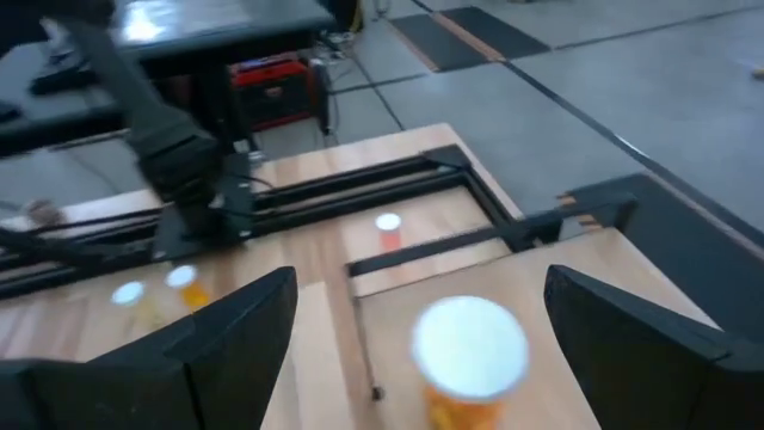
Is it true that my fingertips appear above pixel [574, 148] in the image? No.
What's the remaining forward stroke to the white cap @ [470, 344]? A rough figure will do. 0.03 meters in the pointing direction.
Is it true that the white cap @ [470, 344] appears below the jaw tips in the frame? Yes.
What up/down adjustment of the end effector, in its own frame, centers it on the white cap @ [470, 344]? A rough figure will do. Go 0.05 meters down.
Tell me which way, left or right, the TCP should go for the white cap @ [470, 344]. Right, I think.
